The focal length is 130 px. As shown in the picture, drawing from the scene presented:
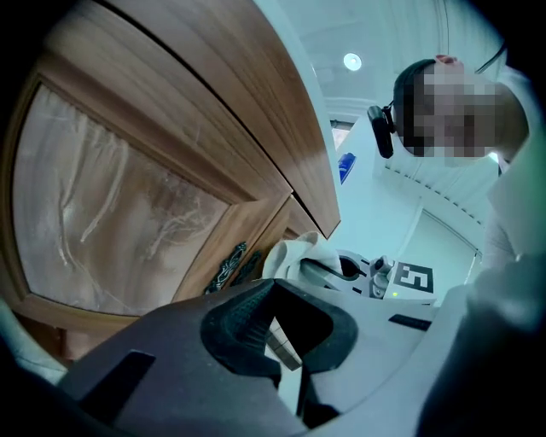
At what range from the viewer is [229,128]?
79mm

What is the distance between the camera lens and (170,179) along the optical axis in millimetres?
75

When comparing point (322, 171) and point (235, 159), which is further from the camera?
point (322, 171)

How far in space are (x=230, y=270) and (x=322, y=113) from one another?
22.8 cm

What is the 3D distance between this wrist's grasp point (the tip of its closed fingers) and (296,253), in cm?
5.4

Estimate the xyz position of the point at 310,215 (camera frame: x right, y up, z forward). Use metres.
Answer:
(0.067, 0.002, 0.232)

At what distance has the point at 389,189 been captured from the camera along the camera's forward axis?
91.68 inches

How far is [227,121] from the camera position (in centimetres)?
7.6

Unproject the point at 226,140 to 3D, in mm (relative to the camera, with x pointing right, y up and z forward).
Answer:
(-34, 56, 83)

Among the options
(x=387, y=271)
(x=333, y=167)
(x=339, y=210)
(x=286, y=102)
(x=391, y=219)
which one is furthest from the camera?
(x=391, y=219)

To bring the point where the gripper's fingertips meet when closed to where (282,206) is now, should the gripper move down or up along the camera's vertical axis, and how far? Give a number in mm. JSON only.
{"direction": "up", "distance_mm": 66}

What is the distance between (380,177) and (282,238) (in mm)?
3529

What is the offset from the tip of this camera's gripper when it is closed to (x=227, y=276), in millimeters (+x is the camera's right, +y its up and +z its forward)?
(-67, -24, 42)

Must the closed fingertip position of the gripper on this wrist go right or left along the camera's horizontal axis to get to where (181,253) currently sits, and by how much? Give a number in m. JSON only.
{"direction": "left", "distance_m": 0.095}

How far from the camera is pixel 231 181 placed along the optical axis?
0.10 m

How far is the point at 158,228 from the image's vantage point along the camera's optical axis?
81mm

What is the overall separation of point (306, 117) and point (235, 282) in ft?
0.75

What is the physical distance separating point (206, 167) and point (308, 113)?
120 mm

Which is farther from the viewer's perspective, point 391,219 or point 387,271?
point 391,219

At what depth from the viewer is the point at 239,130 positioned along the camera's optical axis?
3.33 inches

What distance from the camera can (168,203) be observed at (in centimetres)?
8.0

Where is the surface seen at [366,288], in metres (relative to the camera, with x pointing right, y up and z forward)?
(0.130, -0.101, 0.143)

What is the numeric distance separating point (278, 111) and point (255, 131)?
30mm

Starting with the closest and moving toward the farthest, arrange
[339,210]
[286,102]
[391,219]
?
1. [286,102]
2. [339,210]
3. [391,219]

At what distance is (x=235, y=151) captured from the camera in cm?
9.2

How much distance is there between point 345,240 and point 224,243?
296.7 centimetres

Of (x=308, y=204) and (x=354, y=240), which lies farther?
(x=354, y=240)
